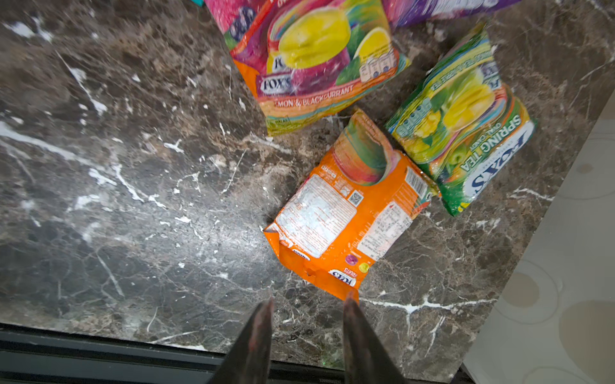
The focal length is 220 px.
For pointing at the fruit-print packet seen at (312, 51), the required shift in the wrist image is up.
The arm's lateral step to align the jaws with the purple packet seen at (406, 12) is 8 centimetres to the right.
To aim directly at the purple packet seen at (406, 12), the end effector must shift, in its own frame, up.
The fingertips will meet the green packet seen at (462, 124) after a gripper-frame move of 16 centimetres to the right, 4 centimetres up and 17 centimetres forward.
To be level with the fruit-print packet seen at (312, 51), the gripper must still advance 12 centimetres.
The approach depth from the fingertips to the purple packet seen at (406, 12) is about 16 centimetres.
